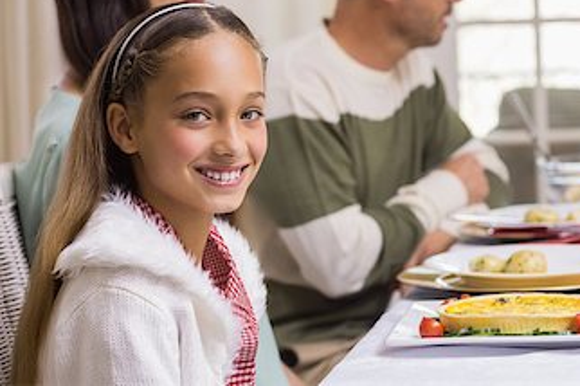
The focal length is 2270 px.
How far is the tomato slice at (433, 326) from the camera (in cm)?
248.0
